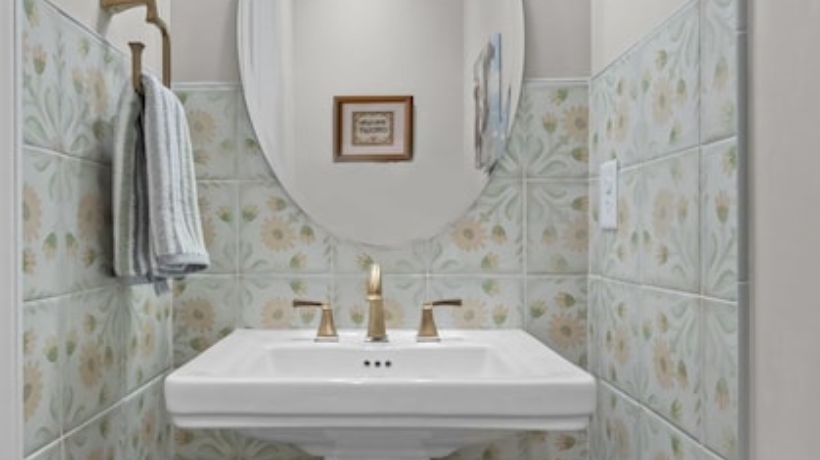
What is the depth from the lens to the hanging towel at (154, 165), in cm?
133.0
